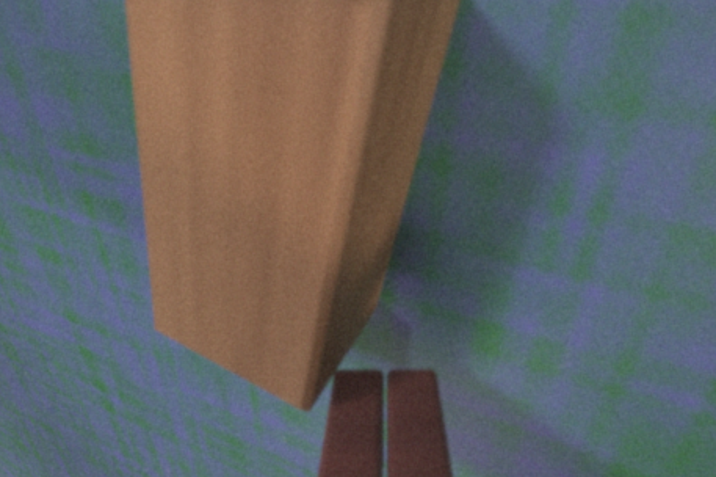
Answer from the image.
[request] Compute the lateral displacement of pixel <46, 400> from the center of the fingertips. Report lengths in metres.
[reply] 0.15m left
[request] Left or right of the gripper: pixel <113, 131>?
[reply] left
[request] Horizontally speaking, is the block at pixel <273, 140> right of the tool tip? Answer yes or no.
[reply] no
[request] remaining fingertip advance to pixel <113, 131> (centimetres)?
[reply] 3cm
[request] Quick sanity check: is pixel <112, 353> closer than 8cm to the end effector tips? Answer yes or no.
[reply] no
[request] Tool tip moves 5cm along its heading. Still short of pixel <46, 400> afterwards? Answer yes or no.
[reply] yes
